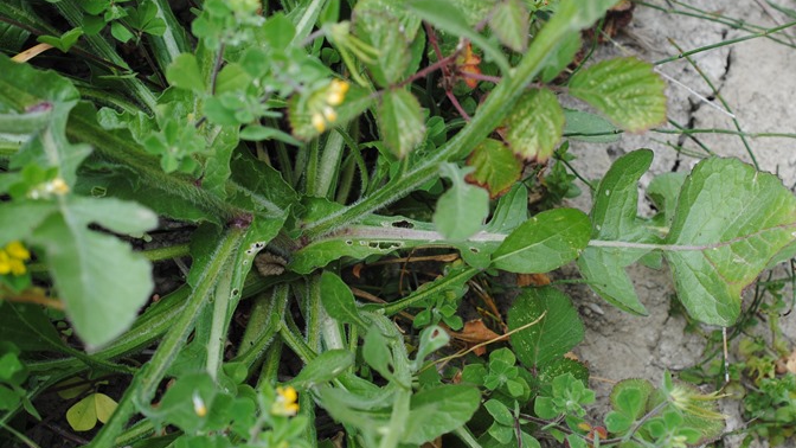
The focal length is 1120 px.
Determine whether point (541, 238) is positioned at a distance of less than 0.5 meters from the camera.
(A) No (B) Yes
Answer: (B)
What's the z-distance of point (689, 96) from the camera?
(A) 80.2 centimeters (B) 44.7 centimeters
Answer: (B)
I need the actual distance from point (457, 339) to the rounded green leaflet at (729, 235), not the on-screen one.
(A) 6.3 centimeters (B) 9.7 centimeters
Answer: (B)
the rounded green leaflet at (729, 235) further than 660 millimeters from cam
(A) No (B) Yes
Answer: (A)
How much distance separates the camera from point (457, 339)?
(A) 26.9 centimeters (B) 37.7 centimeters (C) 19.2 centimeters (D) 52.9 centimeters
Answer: (B)
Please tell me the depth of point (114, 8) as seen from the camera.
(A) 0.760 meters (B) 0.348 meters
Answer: (B)
